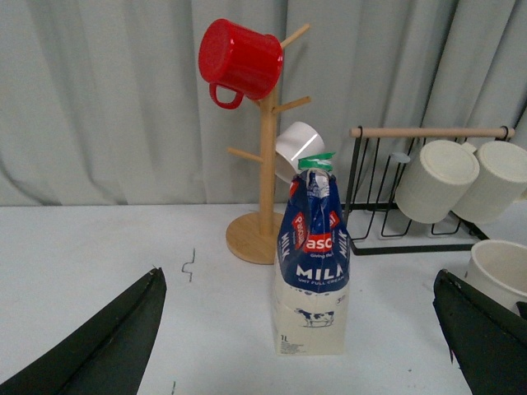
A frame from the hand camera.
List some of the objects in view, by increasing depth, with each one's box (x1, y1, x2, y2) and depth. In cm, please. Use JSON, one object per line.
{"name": "milk carton", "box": [273, 169, 350, 356], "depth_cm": 28.2}
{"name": "red mug", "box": [198, 19, 283, 109], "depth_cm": 33.0}
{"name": "white mug", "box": [464, 239, 527, 314], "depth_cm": 40.7}
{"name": "white mug", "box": [395, 140, 479, 224], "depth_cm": 40.8}
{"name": "white mug", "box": [452, 141, 527, 223], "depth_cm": 41.1}
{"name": "white mug", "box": [275, 122, 325, 183], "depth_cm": 46.1}
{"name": "wooden mug tree", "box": [226, 24, 310, 264], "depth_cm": 51.0}
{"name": "black metal dish rack", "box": [343, 127, 514, 255], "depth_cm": 56.4}

